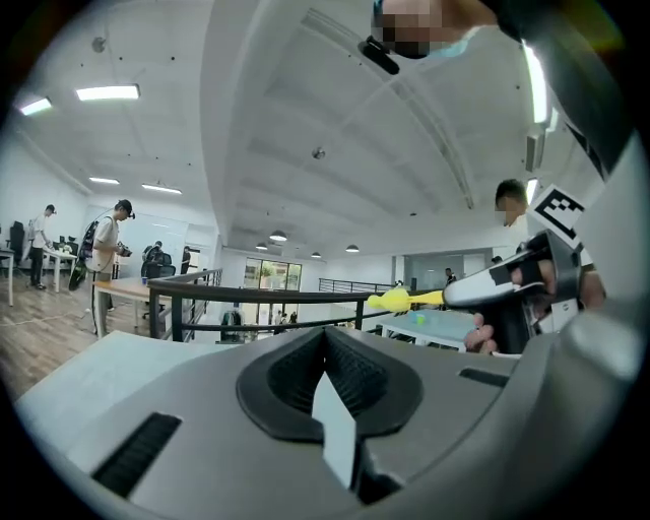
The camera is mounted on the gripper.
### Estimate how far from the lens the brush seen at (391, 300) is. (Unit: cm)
18 cm

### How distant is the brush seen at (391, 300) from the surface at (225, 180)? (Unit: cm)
225 cm

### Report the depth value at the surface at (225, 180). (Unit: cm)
168 cm

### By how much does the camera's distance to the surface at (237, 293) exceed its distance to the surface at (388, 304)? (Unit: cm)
61 cm

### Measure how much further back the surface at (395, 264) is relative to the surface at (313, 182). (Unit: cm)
166 cm

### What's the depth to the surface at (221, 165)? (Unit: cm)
131 cm

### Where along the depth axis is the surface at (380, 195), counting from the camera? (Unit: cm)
408 cm

